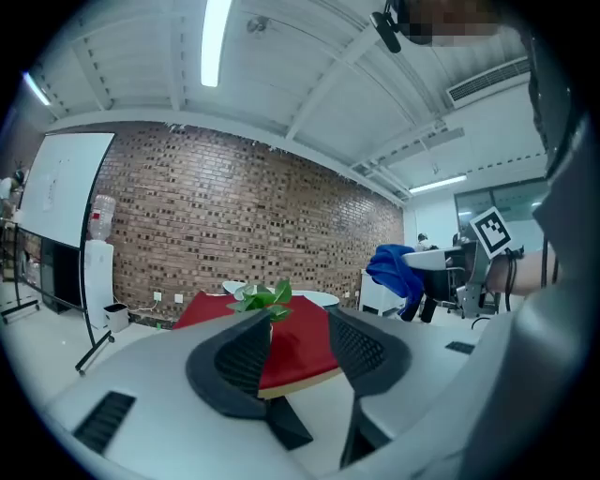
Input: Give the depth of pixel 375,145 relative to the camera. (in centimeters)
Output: I'd say 221.0 centimeters.
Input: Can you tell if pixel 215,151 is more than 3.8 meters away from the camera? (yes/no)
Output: no
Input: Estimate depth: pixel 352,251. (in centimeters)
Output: About 250.7 centimeters from the camera.
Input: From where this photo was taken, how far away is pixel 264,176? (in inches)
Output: Its depth is about 72.7 inches.
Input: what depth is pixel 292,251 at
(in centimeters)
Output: Depth: 194.3 centimeters.
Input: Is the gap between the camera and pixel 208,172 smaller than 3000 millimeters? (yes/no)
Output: yes
